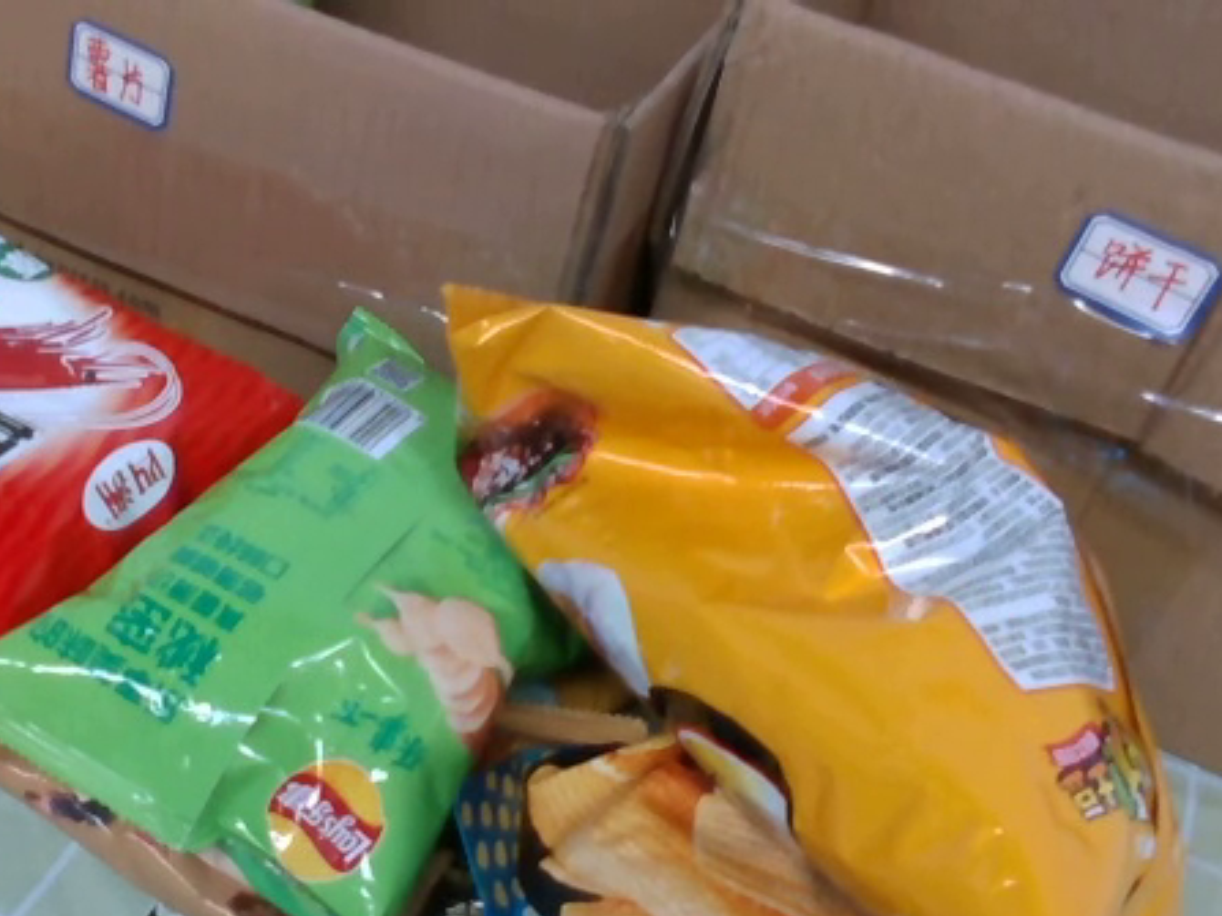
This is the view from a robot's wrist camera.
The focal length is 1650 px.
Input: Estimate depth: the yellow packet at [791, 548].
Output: 384 mm
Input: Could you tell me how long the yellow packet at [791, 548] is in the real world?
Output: 210 mm
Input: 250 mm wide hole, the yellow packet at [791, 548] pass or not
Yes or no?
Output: Yes
